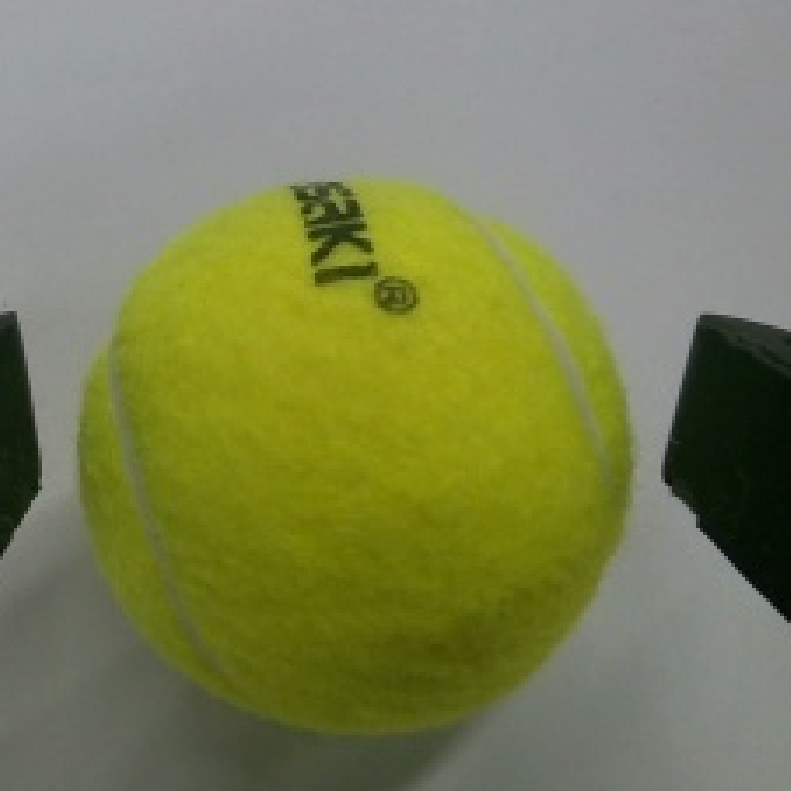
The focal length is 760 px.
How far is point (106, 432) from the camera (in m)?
0.077
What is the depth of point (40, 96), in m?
0.158
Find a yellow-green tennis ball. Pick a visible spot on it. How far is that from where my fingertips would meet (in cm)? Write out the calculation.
Where the fingertips would meet: pixel (338, 387), depth ~ 10.8 cm
Yellow-green tennis ball: pixel (351, 446), depth ~ 6.4 cm
Forward = object depth - fingertip depth = 6.4 - 10.8 = -4.4 cm
Right of the fingertips ~ -0.1 cm
Down from the fingertips ~ 0.7 cm
Straight-line distance = sqrt(forward**2 + right**2 + down**2) = sqrt((-4.4)**2 + (-0.1)**2 + 0.7**2) = 4.5 cm
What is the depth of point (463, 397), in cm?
6.6
